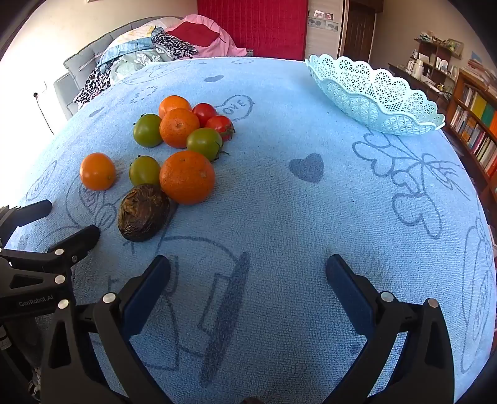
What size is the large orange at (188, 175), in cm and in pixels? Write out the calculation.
Real size ≈ 3.6 cm
Edges: (171, 198), (204, 156)
Size in the image = √((204 − 171)² + (198 − 156)²) = 53 px
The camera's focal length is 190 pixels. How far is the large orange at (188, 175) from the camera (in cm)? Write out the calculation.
Depth = focal length × real size / size in the image = 190 × 3.6 / 53 = 12.9 cm
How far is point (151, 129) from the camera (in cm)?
16.1
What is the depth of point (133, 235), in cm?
10.7
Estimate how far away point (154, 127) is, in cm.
16.2
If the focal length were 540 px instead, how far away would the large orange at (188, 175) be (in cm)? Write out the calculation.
Depth = focal length × real size / size in the image = 540 × 3.6 / 53 = 36.7 cm
